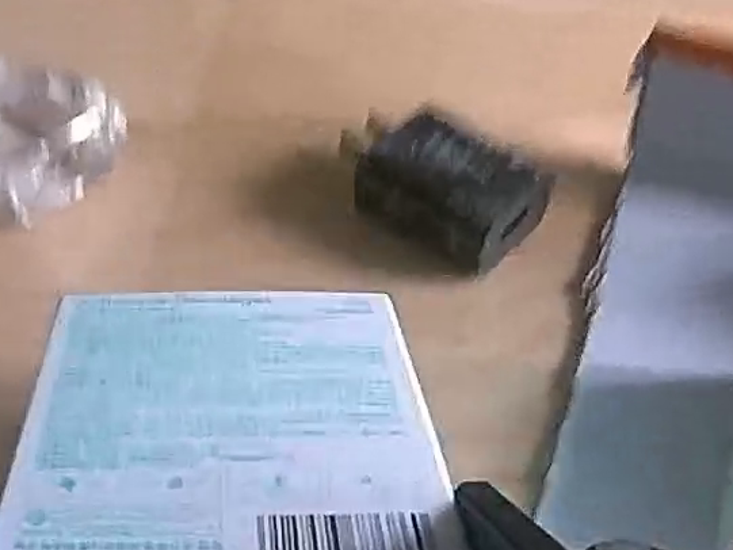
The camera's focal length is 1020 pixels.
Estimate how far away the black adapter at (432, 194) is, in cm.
27.7
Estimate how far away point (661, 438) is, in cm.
21.7
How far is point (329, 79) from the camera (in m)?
0.33
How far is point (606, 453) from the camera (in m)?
0.21
